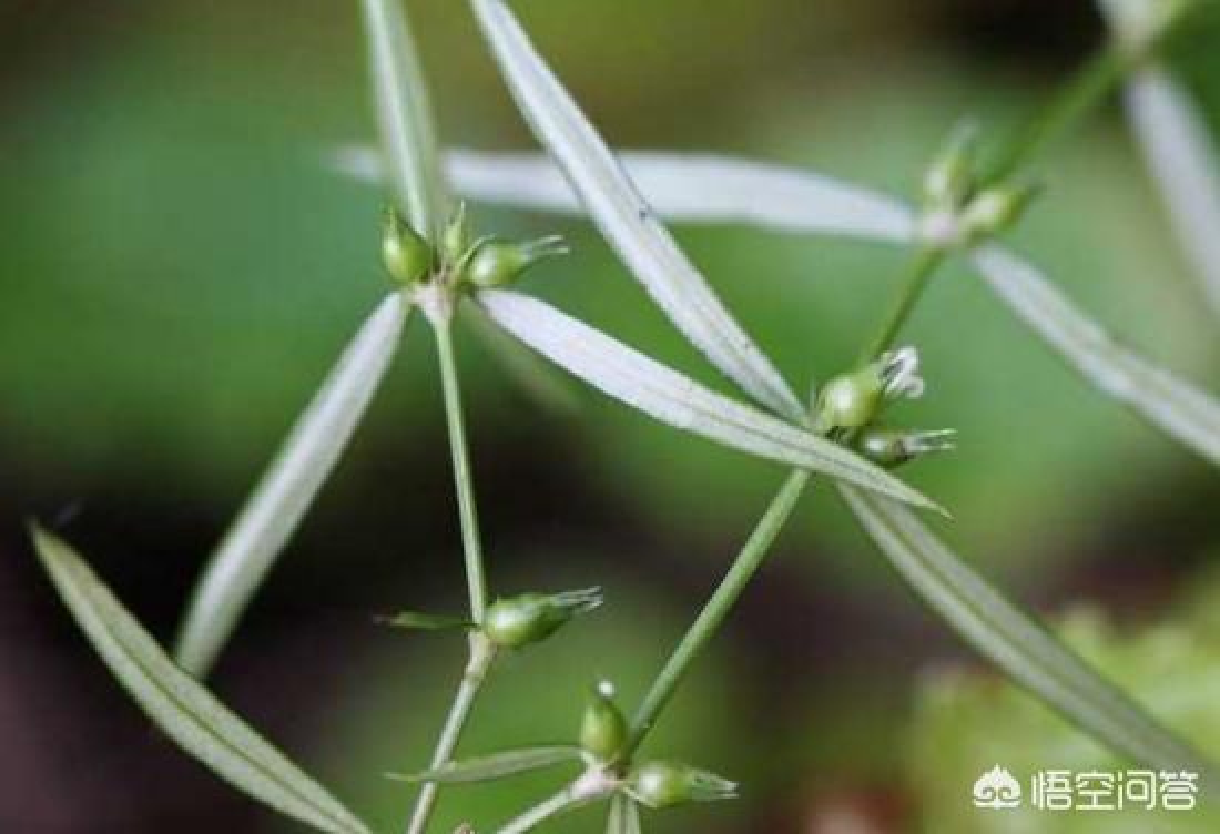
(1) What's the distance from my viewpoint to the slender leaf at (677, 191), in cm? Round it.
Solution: 13 cm.
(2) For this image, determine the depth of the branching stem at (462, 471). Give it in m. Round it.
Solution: 0.11 m.
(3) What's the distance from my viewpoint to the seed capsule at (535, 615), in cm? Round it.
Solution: 10 cm.
